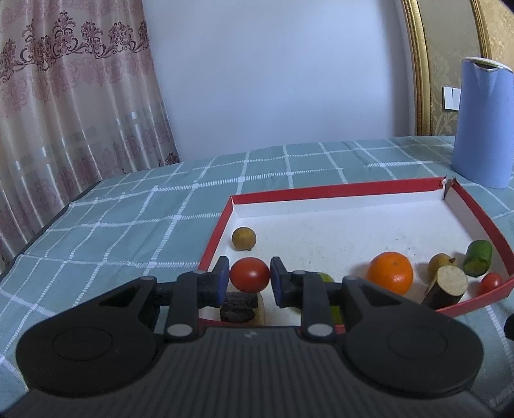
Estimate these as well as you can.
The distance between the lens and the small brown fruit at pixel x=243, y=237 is 26 cm.
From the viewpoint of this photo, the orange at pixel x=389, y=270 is 16 cm away.
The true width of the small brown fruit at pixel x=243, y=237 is 3 cm.
